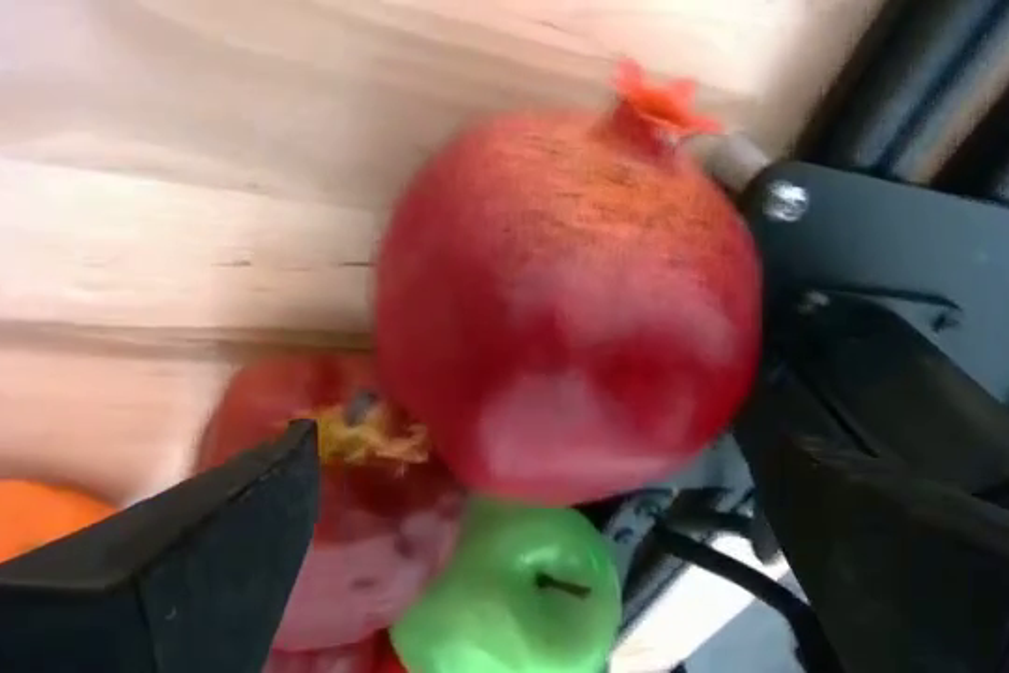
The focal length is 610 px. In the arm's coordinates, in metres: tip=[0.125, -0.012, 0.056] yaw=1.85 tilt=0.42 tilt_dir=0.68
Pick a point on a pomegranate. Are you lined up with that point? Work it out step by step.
Pomegranate: at (570, 307)
Where the gripper would land: (549, 442)
Offset right in the picture ≈ 0.004 m
Offset up in the picture ≈ 0.024 m
Picture right, in the arm's axes = (cos(yaw), sin(yaw)) = (cos(1.85), sin(1.85)) = (-0.276, 0.961)
Picture up, in the arm's axes = (-sin(yaw), cos(yaw)) = (-0.961, -0.276)
Move = offset right × picture right + offset up × picture up = 0.004 × (-0.276, 0.961) + 0.024 × (-0.961, -0.276) = (-0.024, -0.003) m
New position = tip + move = (0.125, -0.012) + (-0.024, -0.003) = (0.101, -0.015) m
Length of the move = √((-0.024)² + (-0.003)²) = 0.024 m
Lined up (within 0.02 m)? 0.024 ≥ 0.02, so no
